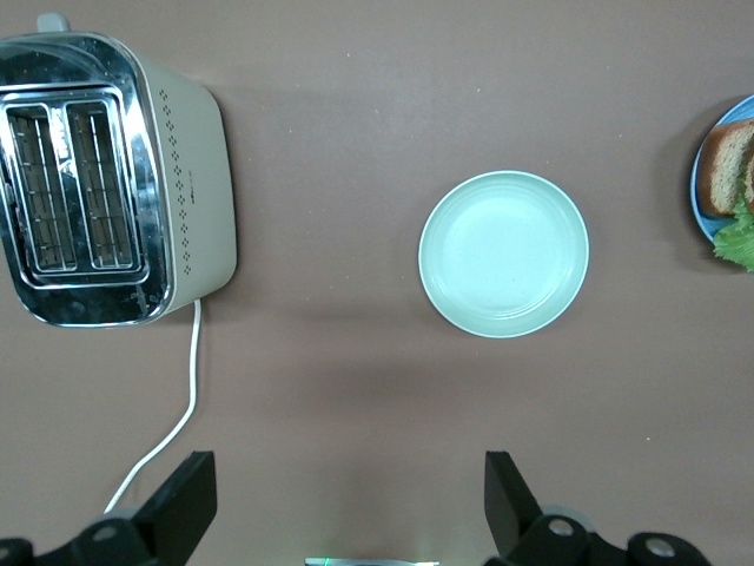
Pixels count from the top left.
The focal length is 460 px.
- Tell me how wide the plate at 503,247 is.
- 0.200 m
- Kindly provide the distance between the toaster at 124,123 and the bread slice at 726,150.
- 0.592 m
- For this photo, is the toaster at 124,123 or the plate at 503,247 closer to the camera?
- the toaster
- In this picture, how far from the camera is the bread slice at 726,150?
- 0.484 m
